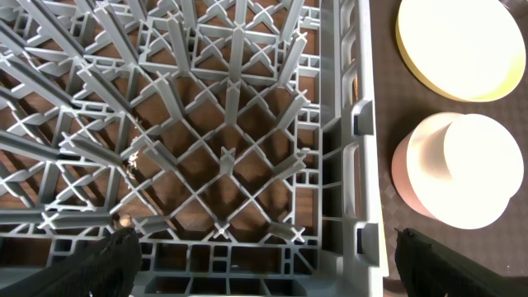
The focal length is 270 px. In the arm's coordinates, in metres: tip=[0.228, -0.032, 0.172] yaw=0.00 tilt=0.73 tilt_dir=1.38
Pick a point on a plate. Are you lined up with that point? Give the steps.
Plate: pixel (458, 41)
Going straight down, the gripper lands at: (234, 228)
Gap right in the image ≈ 0.290 m
Gap up in the image ≈ 0.243 m
Image right, in the arm's axes = (cos(yaw), sin(yaw)) = (cos(0.00), sin(0.00)) = (1.000, 0.000)
Image up, in the arm's axes = (-sin(yaw), cos(yaw)) = (0.000, 1.000)
Move = gap right × image right + gap up × image up = 0.290 × (1.000, 0.000) + 0.243 × (0.000, 1.000) = (0.290, 0.243) m
Target = tip + move = (0.228, -0.032) + (0.290, 0.243) = (0.518, 0.211) m
Length of the move = √(0.290² + 0.243²) = 0.378 m
Lined up (within 0.02 m)? 0.378 ≥ 0.02, so no
